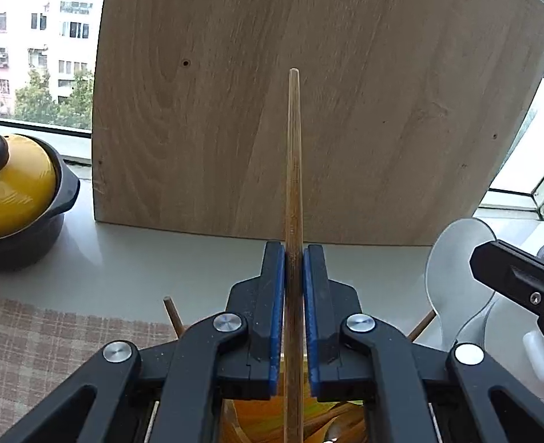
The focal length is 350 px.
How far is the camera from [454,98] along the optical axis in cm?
36.8

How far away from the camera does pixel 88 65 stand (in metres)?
0.394

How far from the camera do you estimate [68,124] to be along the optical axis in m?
0.451

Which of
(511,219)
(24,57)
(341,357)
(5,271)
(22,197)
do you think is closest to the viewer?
(341,357)

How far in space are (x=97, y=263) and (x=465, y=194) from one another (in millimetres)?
511

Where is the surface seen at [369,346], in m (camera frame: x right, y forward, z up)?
(0.022, 0.075, -0.029)

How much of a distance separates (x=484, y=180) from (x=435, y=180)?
10.1 centimetres

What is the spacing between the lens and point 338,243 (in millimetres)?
493

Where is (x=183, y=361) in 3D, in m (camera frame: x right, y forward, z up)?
(-0.019, 0.071, -0.031)

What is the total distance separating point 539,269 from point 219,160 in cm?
32.0

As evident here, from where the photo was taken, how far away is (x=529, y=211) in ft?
2.363

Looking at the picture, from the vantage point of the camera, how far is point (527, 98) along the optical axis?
1.262 feet

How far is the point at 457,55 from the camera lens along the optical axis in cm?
33.1

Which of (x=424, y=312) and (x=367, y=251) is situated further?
(x=367, y=251)

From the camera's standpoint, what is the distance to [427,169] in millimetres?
433

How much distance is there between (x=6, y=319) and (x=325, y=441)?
0.312 m

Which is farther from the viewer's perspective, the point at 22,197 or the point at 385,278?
the point at 385,278

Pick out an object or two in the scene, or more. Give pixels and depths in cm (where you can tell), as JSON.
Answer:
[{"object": "wooden chopstick", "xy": [293, 169]}, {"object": "large wooden board", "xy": [313, 43], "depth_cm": 30.5}]
